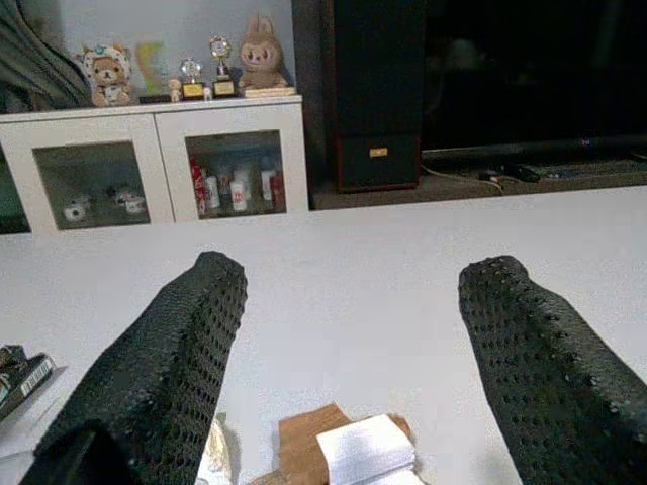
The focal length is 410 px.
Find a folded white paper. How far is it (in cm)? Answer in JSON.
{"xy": [349, 456], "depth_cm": 20.1}
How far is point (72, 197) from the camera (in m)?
1.09
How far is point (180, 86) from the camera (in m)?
1.22
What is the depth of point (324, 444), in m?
0.20
